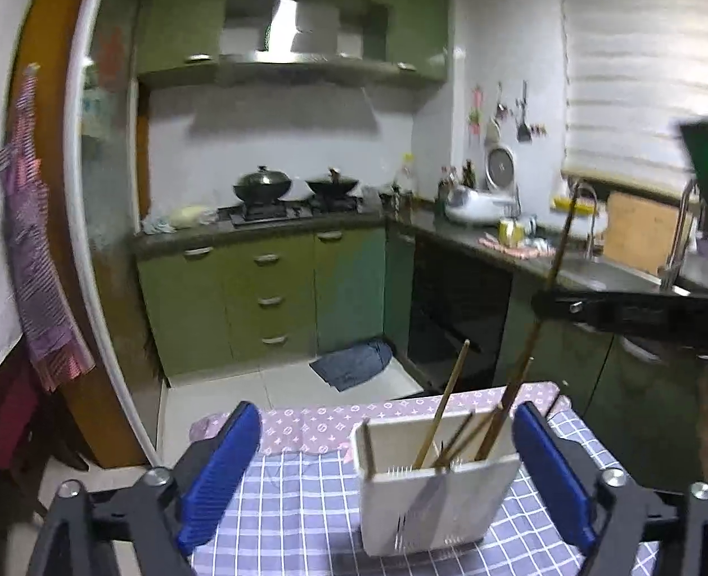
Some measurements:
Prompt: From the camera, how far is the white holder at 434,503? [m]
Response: 0.241m

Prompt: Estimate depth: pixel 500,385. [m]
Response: 1.172m

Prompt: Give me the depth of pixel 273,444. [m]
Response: 0.451m

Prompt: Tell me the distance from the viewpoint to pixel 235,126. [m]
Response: 1.850m

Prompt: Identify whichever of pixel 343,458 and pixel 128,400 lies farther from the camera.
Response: Pixel 128,400

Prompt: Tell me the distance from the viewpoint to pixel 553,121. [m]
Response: 1.343m

